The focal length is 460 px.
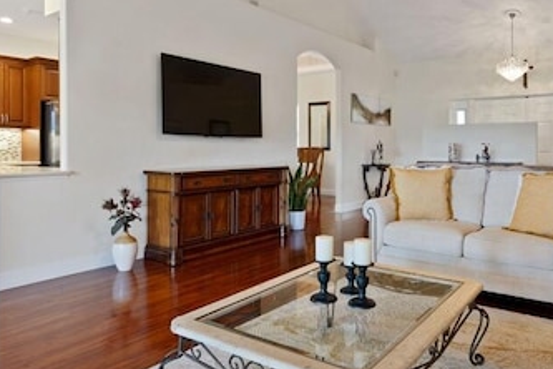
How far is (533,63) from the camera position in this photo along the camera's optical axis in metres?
7.06

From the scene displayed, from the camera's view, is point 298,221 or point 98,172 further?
point 298,221

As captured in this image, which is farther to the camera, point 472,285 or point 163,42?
point 163,42

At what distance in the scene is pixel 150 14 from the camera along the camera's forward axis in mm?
4446

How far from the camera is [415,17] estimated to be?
270 inches

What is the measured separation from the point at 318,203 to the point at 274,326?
20.2 feet

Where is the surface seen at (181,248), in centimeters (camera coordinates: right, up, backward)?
(-82, -56, -432)

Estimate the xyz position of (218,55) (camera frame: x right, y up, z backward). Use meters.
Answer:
(-0.62, 1.45, -5.11)

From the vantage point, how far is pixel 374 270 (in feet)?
7.99

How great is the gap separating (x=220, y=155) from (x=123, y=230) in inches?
58.4

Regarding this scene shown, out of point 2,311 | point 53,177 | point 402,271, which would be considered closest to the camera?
point 402,271

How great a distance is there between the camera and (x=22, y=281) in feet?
12.4

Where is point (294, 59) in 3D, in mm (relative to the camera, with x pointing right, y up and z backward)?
(270, 1705, -6090)

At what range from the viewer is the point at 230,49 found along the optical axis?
17.1 ft

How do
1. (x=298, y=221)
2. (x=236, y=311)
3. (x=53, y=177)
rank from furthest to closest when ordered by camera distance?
(x=298, y=221) → (x=53, y=177) → (x=236, y=311)

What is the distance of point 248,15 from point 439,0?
288cm

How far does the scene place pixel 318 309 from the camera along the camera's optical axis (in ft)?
6.52

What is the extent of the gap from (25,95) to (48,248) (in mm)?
3619

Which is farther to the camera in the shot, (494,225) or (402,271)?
(494,225)

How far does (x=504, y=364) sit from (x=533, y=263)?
0.93 m

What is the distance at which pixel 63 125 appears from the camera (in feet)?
13.1

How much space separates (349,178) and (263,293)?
5.34m

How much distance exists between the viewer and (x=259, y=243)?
507 centimetres
